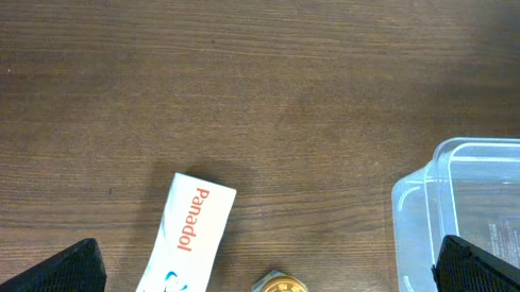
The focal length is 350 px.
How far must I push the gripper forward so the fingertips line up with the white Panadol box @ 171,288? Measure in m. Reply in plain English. 0.099 metres.
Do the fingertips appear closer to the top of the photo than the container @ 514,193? No.
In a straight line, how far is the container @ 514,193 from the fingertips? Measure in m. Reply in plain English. The fingertips are 0.324 metres from the container @ 514,193.
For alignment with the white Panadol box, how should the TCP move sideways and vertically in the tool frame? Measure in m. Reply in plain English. Adjust 0.071 metres left and 0.132 metres down.
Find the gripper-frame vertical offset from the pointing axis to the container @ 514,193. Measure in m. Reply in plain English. For the arm to point straight at the container @ 514,193, its up/down shift in the gripper frame is 0.121 metres down.
